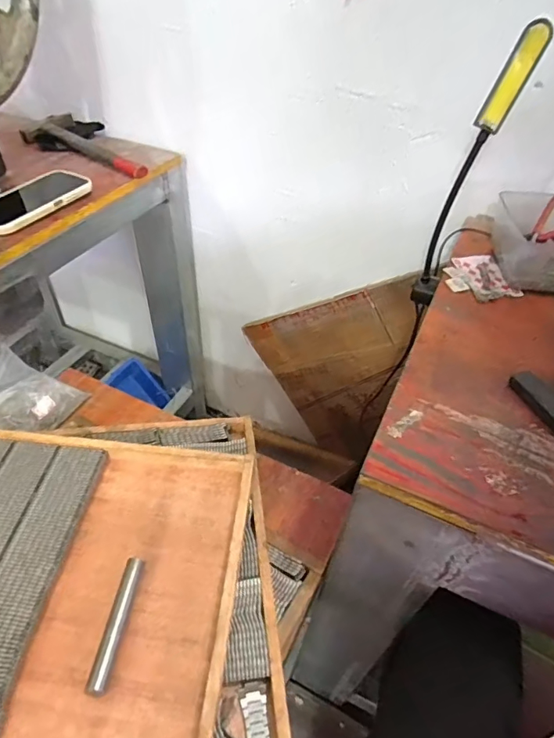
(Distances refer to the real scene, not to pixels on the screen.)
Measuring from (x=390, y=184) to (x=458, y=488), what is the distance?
52.6cm

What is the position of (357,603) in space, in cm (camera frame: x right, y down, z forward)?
(8.9, 26.2, 50.8)

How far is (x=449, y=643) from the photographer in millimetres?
489

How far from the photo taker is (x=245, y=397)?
1.253 metres

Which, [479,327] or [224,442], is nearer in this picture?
[479,327]

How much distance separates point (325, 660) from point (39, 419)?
567mm

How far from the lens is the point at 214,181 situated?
86.2 cm

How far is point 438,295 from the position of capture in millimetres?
546

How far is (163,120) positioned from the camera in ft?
2.757

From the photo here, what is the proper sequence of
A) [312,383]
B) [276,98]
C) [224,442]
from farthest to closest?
[312,383] → [276,98] → [224,442]

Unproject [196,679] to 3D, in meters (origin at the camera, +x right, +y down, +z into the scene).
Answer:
(-0.068, 0.263, 0.379)

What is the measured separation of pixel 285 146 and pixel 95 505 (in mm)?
621

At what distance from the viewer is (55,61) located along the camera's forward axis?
85.6 centimetres

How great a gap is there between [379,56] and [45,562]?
73.8cm

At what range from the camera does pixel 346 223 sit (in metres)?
0.796

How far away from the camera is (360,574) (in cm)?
46.6

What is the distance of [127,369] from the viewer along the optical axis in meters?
1.196

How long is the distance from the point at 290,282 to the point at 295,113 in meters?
0.290

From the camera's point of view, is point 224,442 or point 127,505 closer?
point 127,505

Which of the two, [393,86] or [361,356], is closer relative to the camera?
[393,86]

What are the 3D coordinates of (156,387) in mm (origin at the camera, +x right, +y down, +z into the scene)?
(-326, 50, 1238)

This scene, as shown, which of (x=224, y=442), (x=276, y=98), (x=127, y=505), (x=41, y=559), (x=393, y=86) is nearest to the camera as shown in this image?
(x=41, y=559)

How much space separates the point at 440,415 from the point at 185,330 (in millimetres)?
760
